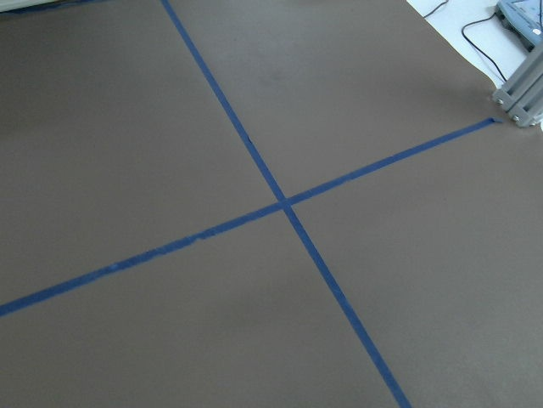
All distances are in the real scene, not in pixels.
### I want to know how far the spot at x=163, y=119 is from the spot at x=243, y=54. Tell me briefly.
They're about 0.16 m apart.

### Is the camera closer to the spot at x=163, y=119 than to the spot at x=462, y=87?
Yes

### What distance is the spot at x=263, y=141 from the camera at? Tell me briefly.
Close to 0.47 m.

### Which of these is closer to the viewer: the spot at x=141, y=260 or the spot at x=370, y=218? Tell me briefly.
The spot at x=141, y=260.

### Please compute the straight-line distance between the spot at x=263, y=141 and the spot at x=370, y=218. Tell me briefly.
0.16 m or so.

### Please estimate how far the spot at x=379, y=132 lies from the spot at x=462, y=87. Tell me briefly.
Around 0.18 m, point to point.

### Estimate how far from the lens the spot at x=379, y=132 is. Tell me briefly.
About 0.51 m.

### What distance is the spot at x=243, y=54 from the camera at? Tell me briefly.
It's roughly 0.55 m from the lens.

